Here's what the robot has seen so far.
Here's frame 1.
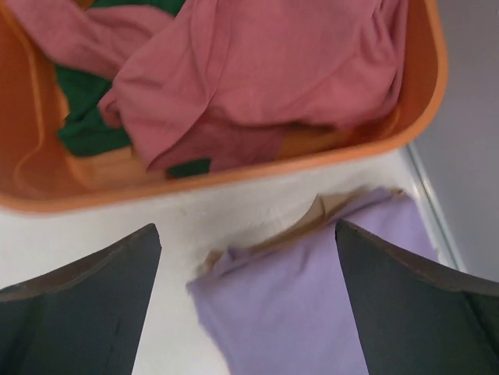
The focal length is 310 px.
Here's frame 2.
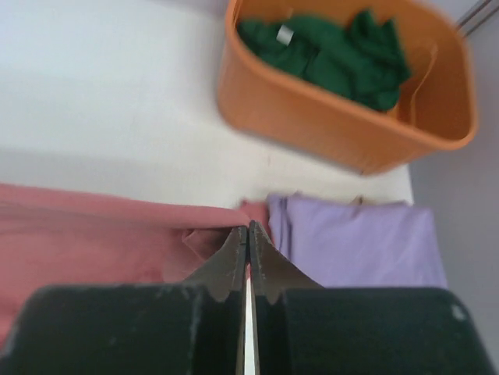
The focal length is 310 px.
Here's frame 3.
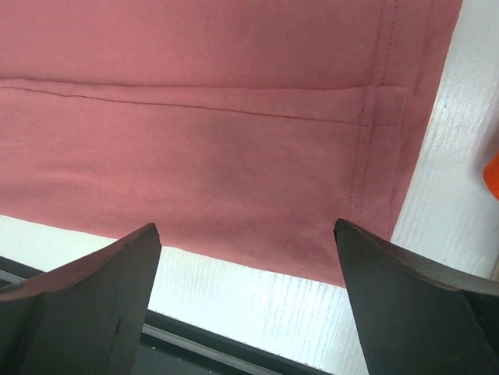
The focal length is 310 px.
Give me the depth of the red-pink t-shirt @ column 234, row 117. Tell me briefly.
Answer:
It's about 0.179 m away.
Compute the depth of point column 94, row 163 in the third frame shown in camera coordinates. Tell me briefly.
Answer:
It's about 0.217 m away.
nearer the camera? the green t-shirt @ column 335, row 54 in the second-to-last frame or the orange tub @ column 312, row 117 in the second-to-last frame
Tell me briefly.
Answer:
The orange tub, I think.
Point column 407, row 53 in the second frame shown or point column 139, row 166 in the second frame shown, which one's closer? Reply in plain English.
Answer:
Going with point column 139, row 166 in the second frame shown.
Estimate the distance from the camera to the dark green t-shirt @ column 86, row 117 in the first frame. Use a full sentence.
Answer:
The camera is 0.331 m from the dark green t-shirt @ column 86, row 117 in the first frame.
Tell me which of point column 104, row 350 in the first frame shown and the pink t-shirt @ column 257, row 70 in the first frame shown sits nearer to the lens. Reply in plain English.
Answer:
Point column 104, row 350 in the first frame shown, it seems.
